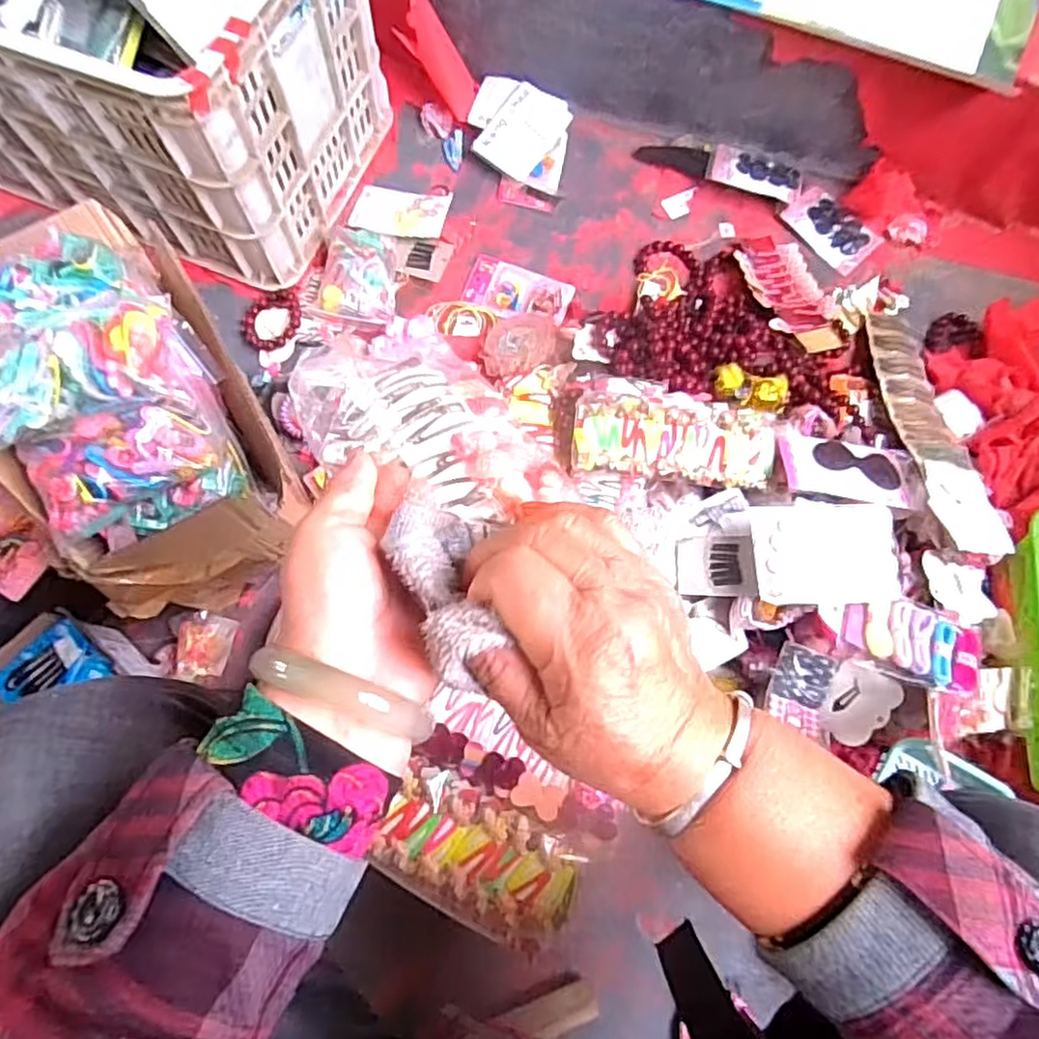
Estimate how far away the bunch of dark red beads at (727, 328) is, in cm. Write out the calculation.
Edge pixels: (593, 336), (827, 368)
Real size: about 29.6 cm
Size in pixels = sqrt((827 - 593)^2 + (368 - 336)^2) = 236 px
Focal length: about 670 px
Distance from the camera = focal length * real size / size in pixels = 670 * 29.6 / 236 = 84.0 cm
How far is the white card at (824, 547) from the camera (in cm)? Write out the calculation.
Edge pixels: (752, 555), (897, 556)
Real size: about 14.6 cm
Size in pixels = sqrt((897 - 752)^2 + (556 - 555)^2) = 145 px
Distance from the camera = focal length * real size / size in pixels = 670 * 14.6 / 145 = 67.5 cm
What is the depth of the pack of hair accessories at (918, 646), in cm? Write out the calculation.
Edge pixels: (840, 614), (981, 667)
Real size: about 14.4 cm
Size in pixels = sqrt((981 - 840)^2 + (667 - 614)^2) = 151 px
Distance from the camera = focal length * real size / size in pixels = 670 * 14.4 / 151 = 63.9 cm
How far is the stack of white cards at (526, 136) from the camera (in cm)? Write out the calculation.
Edge pixels: (467, 117), (566, 150)
Real size: about 14.5 cm
Size in pixels = sqrt((566 - 467)^2 + (150 - 117)^2) = 104 px
Distance from the camera = focal length * real size / size in pixels = 670 * 14.5 / 104 = 93.4 cm
